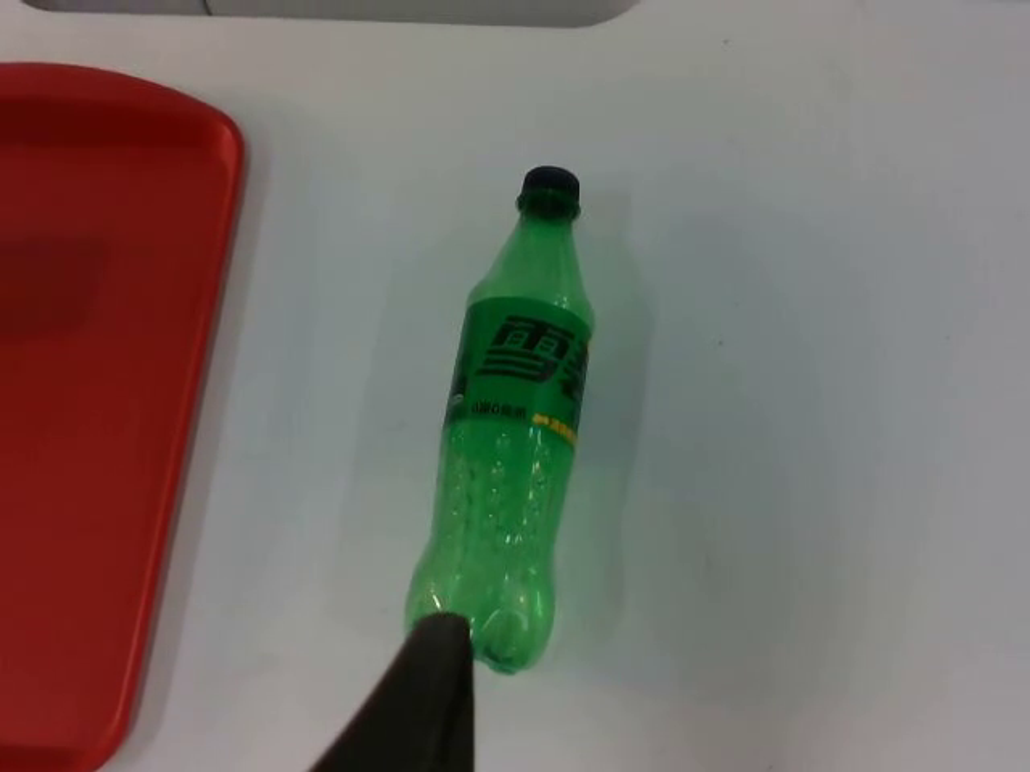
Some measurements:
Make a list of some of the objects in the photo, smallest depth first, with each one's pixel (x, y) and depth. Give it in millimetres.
1. green plastic bottle: [507, 454]; 412 mm
2. red tray: [119, 193]; 546 mm

